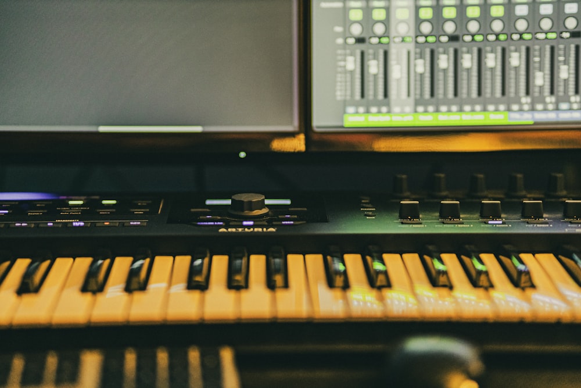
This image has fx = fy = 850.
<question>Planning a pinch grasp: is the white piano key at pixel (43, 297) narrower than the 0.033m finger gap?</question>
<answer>yes</answer>
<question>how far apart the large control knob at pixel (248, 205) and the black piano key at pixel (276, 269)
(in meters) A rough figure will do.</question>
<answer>Close to 0.07m.</answer>
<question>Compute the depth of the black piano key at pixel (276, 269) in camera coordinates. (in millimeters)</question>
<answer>Its depth is about 543mm.</answer>
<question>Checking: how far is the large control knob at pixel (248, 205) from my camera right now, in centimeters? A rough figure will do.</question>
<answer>It's roughly 60cm from the lens.</answer>
